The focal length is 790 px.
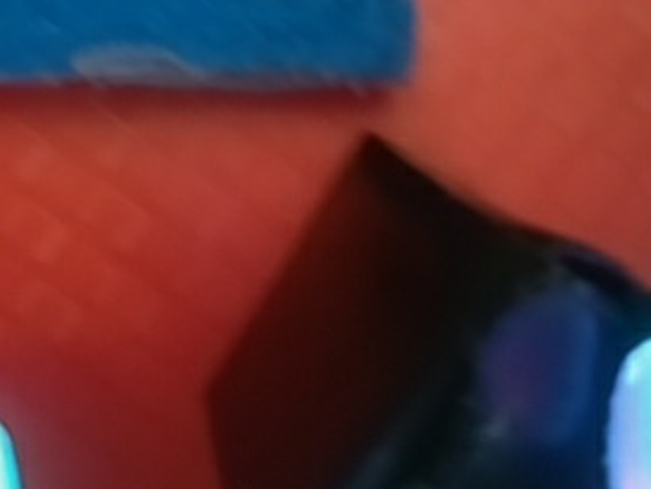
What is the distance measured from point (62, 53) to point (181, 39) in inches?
0.50

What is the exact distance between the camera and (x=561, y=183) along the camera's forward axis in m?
0.100

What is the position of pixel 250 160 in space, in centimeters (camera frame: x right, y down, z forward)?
(-1.0, -1.1, 10.1)

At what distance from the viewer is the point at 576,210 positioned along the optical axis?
10.1 centimetres

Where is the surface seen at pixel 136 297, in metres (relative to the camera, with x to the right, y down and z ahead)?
(-0.025, 0.007, 0.106)

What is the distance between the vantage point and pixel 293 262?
0.332 ft

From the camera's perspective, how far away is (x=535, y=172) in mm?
100

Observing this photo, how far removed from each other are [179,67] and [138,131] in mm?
24

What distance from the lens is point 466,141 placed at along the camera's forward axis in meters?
0.099

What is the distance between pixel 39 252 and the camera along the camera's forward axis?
0.343 feet

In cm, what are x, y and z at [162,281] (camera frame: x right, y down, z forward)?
(-2.2, 0.5, 10.5)

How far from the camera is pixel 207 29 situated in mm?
77

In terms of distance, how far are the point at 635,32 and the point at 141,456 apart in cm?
8.6

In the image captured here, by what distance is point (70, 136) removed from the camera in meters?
0.101

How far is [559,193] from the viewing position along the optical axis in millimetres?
101

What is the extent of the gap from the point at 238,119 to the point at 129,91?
0.015m

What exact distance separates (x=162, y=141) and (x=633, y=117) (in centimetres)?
6.0
